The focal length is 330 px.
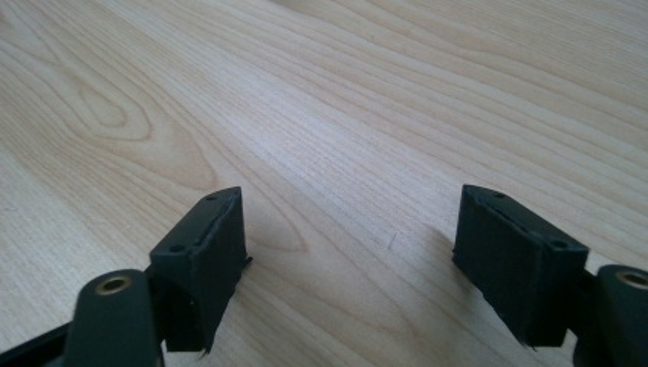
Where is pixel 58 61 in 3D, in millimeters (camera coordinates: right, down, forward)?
(-121, -56, 151)

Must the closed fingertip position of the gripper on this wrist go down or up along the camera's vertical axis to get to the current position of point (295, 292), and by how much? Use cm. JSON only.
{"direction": "down", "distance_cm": 2.5}

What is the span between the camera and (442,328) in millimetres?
95

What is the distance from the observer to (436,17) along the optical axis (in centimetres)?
16.8

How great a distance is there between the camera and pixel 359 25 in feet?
0.542

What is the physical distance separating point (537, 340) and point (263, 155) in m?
0.098

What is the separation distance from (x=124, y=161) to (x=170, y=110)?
0.028 m

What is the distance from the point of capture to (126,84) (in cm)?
14.4

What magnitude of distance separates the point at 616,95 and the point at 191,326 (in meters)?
0.183

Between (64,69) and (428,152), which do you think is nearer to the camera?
(428,152)

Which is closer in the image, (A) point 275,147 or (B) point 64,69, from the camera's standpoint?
(A) point 275,147

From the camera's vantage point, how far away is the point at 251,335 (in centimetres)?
9.4

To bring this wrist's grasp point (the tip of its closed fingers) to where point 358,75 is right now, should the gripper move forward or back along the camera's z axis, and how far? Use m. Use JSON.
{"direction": "forward", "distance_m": 0.035}

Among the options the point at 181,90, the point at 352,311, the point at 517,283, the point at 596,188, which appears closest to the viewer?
the point at 517,283

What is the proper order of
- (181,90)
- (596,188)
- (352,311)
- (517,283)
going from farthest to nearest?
1. (181,90)
2. (596,188)
3. (352,311)
4. (517,283)

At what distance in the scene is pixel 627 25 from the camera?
6.50 inches

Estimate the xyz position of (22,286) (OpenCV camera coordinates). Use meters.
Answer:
(-0.092, 0.031, 0.101)

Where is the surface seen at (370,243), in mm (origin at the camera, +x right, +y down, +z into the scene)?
(16, 19, 108)

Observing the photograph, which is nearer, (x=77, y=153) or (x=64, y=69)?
(x=77, y=153)

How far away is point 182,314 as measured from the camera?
65 millimetres

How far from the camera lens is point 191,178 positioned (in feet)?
0.394

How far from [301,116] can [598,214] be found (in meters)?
0.112

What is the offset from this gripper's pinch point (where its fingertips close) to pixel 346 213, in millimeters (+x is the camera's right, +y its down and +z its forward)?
(-1, 2, 1)

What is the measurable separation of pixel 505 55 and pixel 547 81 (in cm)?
2.2

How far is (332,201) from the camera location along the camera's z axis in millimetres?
116

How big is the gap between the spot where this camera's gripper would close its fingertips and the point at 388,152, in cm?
3.0
